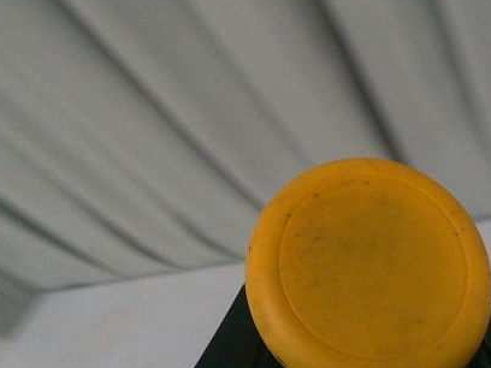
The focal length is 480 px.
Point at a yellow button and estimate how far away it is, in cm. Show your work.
Pixel: (371, 288)
Opposite edges: (247, 281), (490, 281)
Size in the image = 490 - 247 = 243 px
Physical size: about 3.6 cm
Distance from the camera = focal length * physical size / size in the image = 480 * 3.6 / 243 = 7.1 cm
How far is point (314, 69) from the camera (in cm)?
34.3
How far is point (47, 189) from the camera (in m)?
0.569
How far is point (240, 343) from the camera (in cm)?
6.9
